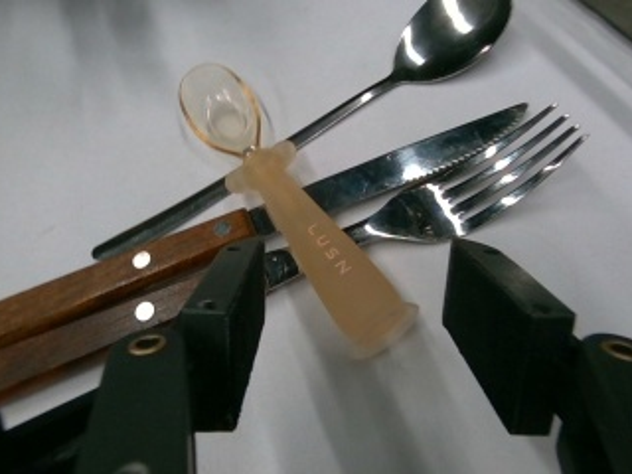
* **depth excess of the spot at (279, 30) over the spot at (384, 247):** 61 millimetres
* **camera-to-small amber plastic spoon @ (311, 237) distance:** 121 millimetres
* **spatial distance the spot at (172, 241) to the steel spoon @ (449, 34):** 128 millimetres
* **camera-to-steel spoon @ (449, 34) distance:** 164 millimetres
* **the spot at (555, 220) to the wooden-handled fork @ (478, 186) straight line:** 26 millimetres
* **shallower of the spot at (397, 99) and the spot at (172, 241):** The spot at (172, 241)
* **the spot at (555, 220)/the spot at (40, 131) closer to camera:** The spot at (555, 220)
